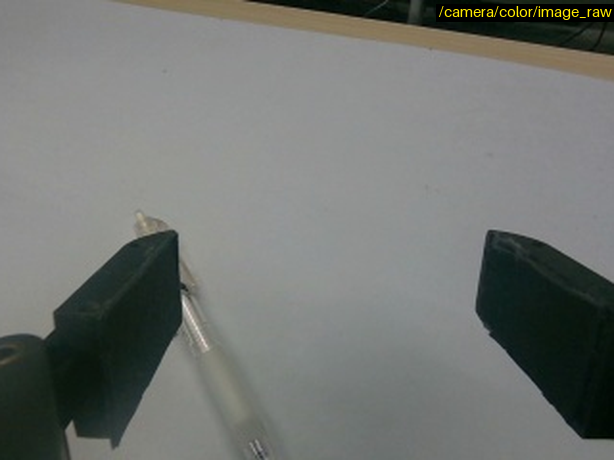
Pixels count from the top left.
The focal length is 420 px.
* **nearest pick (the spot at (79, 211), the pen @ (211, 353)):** pen @ (211, 353)
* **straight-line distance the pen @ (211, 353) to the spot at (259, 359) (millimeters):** 20
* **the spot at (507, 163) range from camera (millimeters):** 251
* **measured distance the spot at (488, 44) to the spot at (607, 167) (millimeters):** 199
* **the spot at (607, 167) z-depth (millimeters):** 248
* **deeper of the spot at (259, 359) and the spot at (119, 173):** spot at (119, 173)
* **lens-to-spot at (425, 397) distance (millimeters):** 162
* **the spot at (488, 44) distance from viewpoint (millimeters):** 393
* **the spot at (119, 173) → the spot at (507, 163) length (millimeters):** 233
